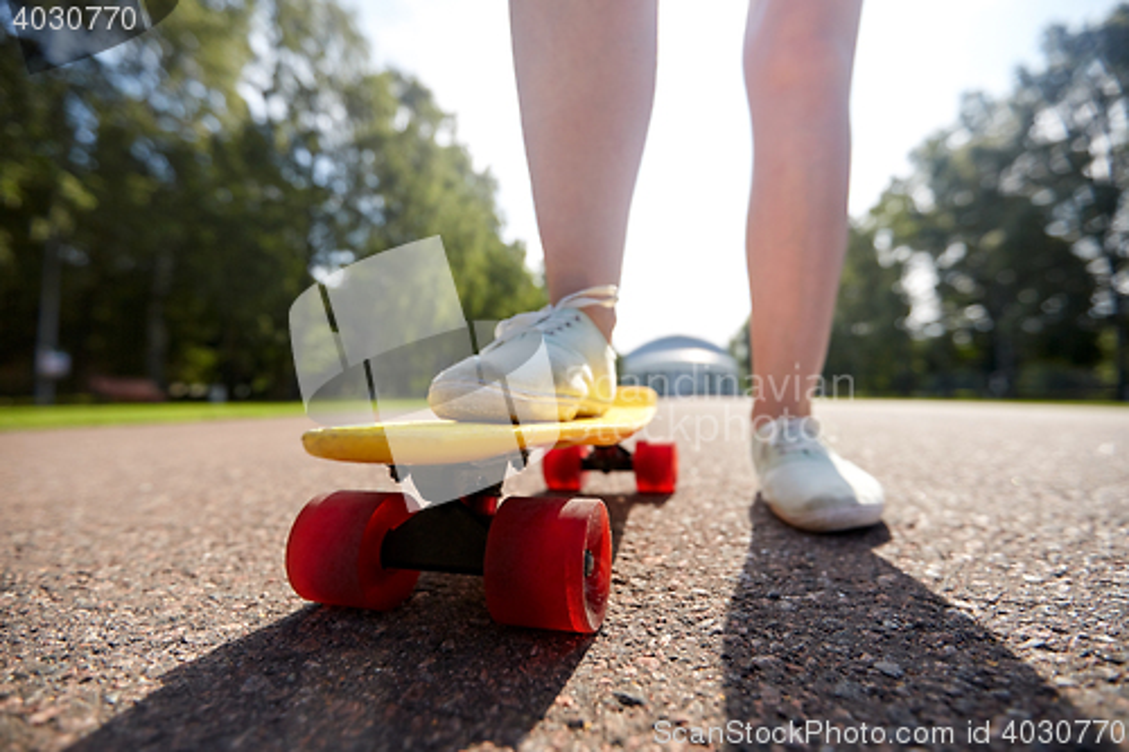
- Please tell me whether the surface at (631,7) or the yellow skateboard deck near (479,436) is farther from the camera.
- The surface at (631,7)
- Say the depth of the white sneaker near (536,369).
- ~54.7 cm
- Estimate the true distance between the yellow skateboard deck near (479,436) and the skateboard near (477,518).
- ~9.0 cm
- What's the camera's distance to the skateboard near (477,518)?
- ~50.3 cm
- Distance of the surface at (622,109) from the lens?
- ~70.0 cm
- From the camera's point of view, which is nearer: the surface at (640,59) or the surface at (556,592)?
- The surface at (556,592)
- Between the white sneaker near (536,369) and the surface at (631,7), how far is it?
- ~39.3 cm
- I want to know how far the surface at (622,109) is from the surface at (556,592).
- ~48.3 cm
